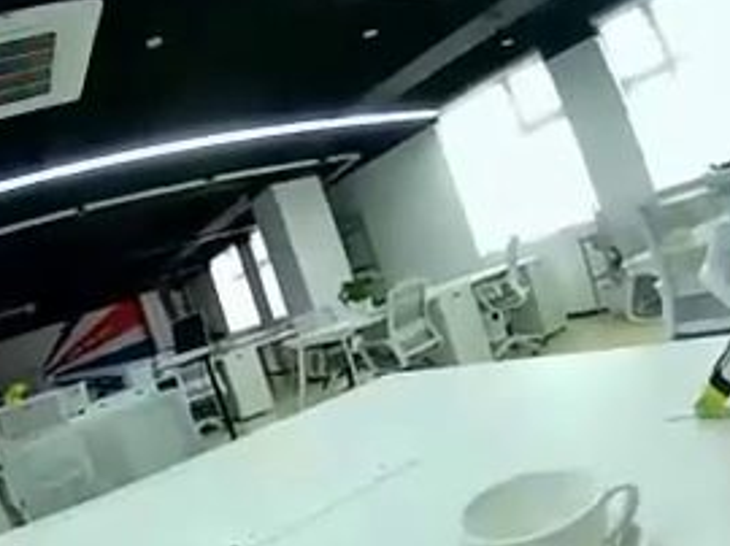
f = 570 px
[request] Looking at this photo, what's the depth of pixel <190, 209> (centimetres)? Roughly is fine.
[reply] Approx. 578 centimetres.
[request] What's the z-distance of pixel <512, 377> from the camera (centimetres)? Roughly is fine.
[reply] Approx. 100 centimetres.
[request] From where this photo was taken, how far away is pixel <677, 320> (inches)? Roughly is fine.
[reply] Approx. 74 inches.
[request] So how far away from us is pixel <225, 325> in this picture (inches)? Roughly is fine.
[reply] Approx. 220 inches.
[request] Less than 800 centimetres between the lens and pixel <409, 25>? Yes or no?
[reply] Yes.
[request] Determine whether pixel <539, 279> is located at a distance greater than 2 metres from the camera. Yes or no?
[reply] Yes.
